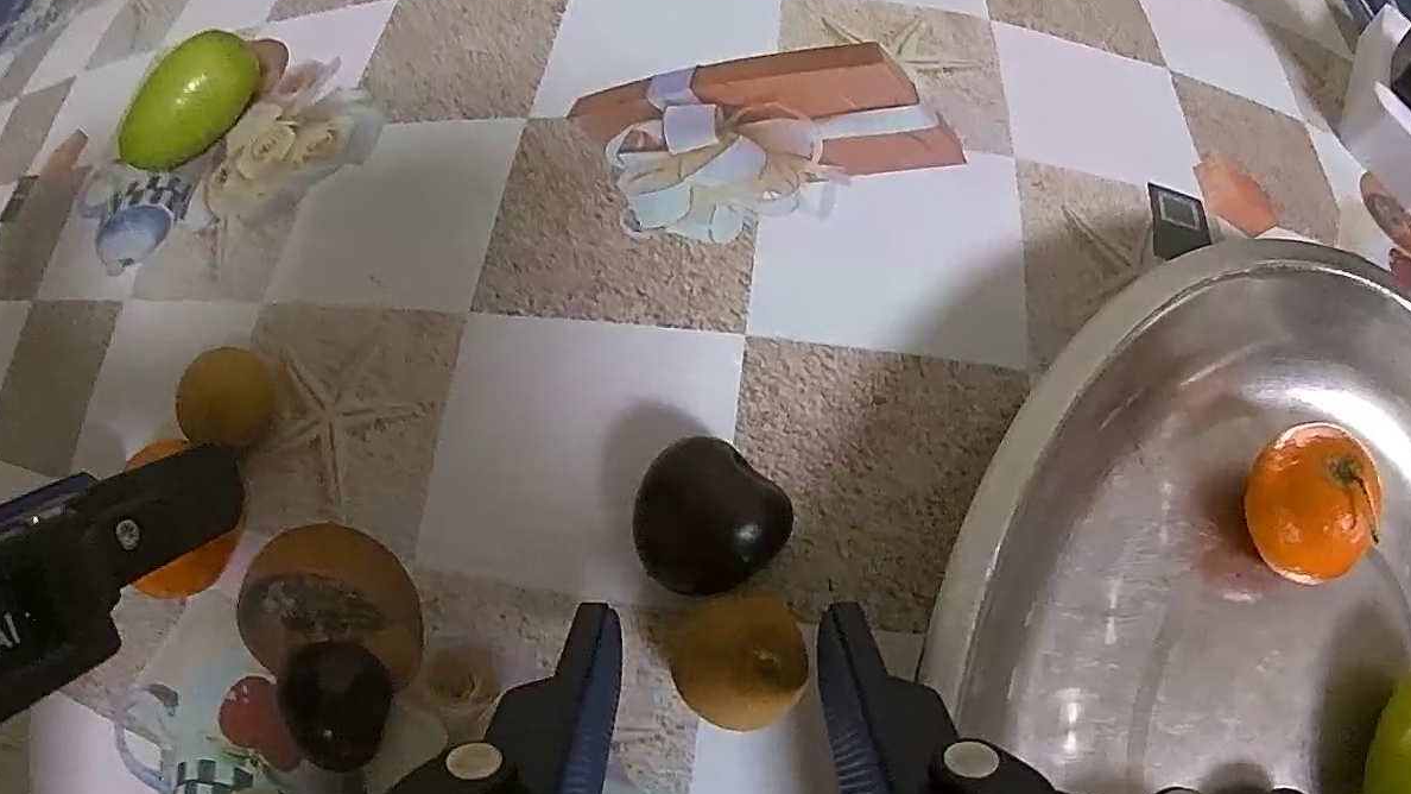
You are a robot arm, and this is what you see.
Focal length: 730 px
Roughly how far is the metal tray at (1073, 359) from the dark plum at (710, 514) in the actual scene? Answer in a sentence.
The dark plum at (710, 514) lies at a distance from the metal tray at (1073, 359) of about 0.073 meters.
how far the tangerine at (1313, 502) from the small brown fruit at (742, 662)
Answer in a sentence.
The estimated distance from the small brown fruit at (742, 662) to the tangerine at (1313, 502) is 0.127 meters.
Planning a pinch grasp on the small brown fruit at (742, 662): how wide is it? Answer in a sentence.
Measured across, the small brown fruit at (742, 662) comes to 0.025 meters.
